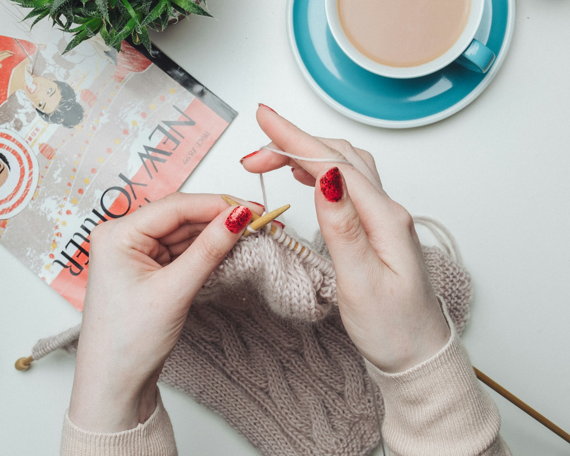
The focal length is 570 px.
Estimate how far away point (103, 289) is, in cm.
36.6
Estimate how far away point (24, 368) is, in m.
0.479
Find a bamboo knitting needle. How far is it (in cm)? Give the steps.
Pixel: (264, 220)
Edge pixels: (242, 234), (290, 204)
Size in pixels = √((290 - 242)² + (234 - 204)²) = 57 px
Actual size ≈ 3.6 cm
Distance from the camera = focal length · actual size / size in pixels = 570 · 3.6 / 57 = 36.0 cm
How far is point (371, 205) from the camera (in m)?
0.358
